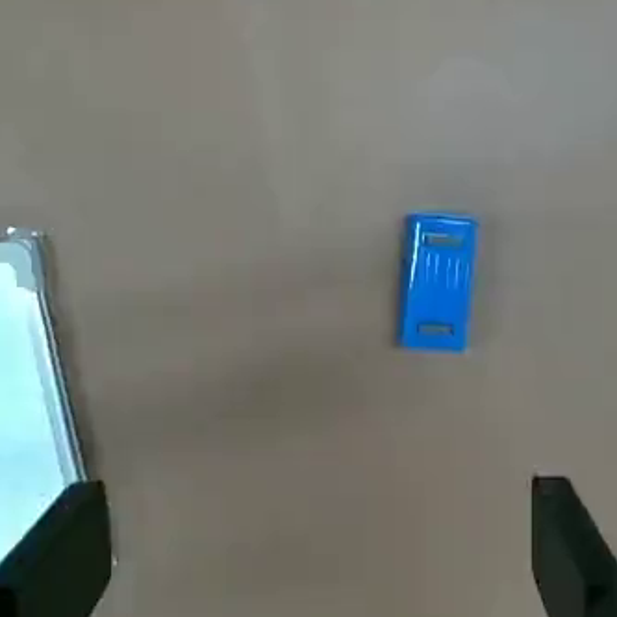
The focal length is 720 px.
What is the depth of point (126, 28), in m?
0.59
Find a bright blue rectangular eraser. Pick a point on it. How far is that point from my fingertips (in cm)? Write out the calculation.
Where the fingertips would meet: at (326, 482), depth: about 15.6 cm
Bright blue rectangular eraser: at (440, 238), depth: about 56.1 cm
Forward = object depth - fingertip depth = 56.1 - 15.6 = 40.5 cm
Right of the fingertips: about 6.7 cm
Down from the fingertips: about -4.9 cm
Total distance = sqrt(forward^2 + right^2 + down^2) = sqrt(40.5^2 + 6.7^2 + (-4.9)^2) = 41.3 cm
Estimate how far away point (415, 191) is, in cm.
59.6
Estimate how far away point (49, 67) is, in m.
0.59
